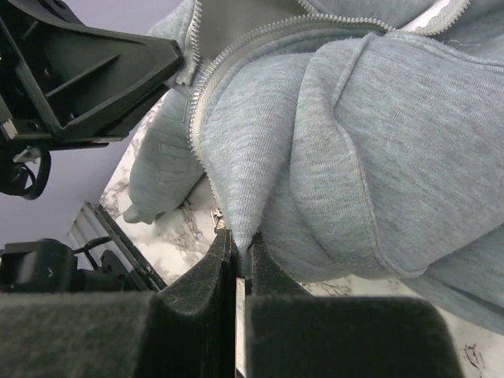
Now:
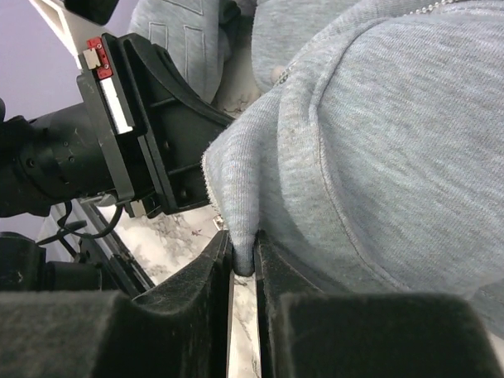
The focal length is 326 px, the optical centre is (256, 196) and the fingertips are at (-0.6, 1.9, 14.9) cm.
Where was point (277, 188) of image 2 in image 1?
[282, 191]
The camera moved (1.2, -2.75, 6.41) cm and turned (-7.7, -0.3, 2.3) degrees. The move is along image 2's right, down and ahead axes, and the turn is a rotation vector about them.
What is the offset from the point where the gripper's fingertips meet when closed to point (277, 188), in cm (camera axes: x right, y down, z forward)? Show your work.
Match in image 1: (282, 191)
Lens distortion: small
Corrected for the turn = (282, 191) rotated by (7.7, 0.3, -2.3) degrees = (283, 146)
Disparity in y = 146 - 188 = -42 px
Pixels from centre = 146 - 196 = -50 px
Depth = (focal length × move down - pixels from centre × move ahead) / disparity = (326 × (-2.75) - (-50) × 6.41) / (-42) = (-896.5 - (-320.5)) / (-42) = -576 / (-42) = 13.7 cm
Right of the camera = (x - centre x) × depth / focal length = (277 - 256) × 13.7 / 326 = 0.9 cm
Down from the camera = (y - centre y) × depth / focal length = (188 - 196) × 13.7 / 326 = -0.3 cm
Offset = (right, down, depth) - fingertips = (0.9, -0.3, 13.7) - (-0.6, 1.9, 14.9) = (1.5, -2.2, -1.2) cm
Is that point where the fingertips would close? no
